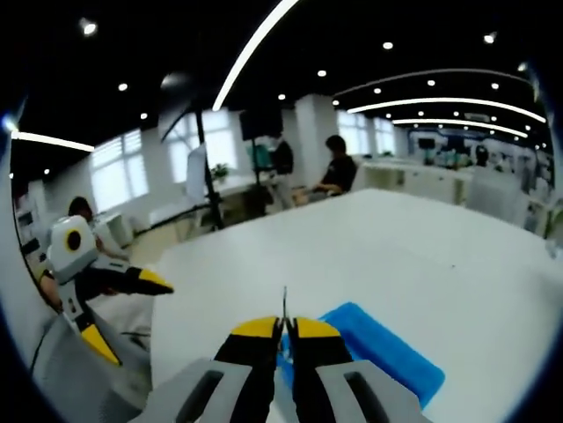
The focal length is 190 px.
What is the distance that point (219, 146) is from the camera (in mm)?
3618

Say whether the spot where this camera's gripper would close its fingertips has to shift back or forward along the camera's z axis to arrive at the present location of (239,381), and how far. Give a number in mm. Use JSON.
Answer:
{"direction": "back", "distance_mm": 82}

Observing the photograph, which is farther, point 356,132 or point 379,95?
point 356,132

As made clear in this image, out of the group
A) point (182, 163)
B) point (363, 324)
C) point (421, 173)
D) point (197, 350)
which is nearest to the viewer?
point (363, 324)

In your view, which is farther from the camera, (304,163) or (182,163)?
(304,163)

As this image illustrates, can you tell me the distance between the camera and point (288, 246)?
1.684 ft

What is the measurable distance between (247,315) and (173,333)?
0.143 m

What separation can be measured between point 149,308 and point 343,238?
0.717 m

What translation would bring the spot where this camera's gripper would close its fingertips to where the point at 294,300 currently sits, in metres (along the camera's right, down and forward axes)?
(0.014, 0.074, 0.187)

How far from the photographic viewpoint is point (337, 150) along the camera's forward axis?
1951mm

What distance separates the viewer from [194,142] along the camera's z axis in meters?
3.340

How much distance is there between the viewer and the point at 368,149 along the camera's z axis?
497.7cm

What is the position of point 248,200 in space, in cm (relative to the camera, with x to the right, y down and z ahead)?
(-53.1, -36.4, 274.0)

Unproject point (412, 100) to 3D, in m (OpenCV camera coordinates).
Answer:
(3.071, -2.992, 2.909)

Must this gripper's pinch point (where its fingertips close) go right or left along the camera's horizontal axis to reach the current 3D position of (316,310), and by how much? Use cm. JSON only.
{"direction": "right", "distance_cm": 4.9}

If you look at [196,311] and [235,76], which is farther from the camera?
[235,76]

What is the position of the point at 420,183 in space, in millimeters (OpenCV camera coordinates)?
(1826, -552, 1975)

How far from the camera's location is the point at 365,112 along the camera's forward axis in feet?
15.389

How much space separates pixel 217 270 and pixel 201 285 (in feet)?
0.199

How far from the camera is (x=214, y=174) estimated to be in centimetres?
280.5

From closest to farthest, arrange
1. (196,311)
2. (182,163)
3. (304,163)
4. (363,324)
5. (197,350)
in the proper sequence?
(363,324)
(197,350)
(196,311)
(182,163)
(304,163)

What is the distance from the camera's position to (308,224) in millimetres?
650

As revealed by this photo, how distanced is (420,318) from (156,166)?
168.12 inches

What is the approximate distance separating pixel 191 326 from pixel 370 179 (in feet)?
10.700

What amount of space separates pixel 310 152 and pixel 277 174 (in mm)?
1799

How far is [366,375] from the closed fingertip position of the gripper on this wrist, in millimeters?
85

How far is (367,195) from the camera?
936 mm
